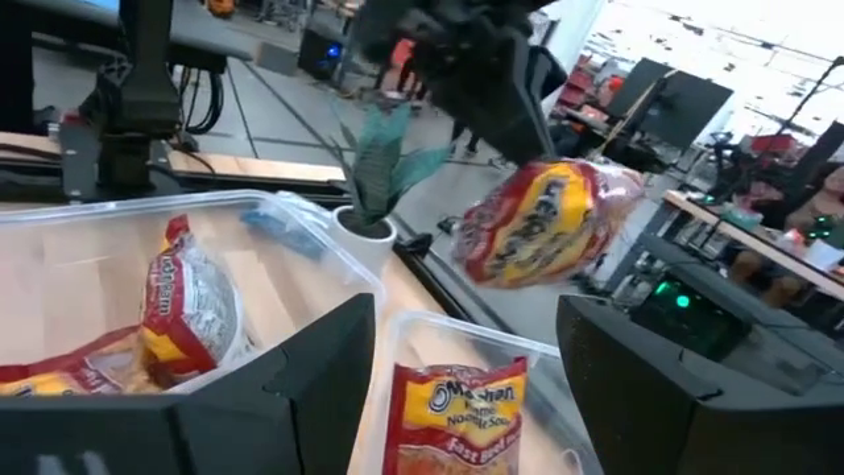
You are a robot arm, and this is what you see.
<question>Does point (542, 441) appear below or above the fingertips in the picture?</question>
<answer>below</answer>
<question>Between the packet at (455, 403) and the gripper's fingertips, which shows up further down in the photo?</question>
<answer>the packet at (455, 403)</answer>
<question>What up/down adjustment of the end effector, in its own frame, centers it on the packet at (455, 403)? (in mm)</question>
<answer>down: 173 mm</answer>
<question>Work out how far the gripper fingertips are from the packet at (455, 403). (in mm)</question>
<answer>approx. 238 mm</answer>
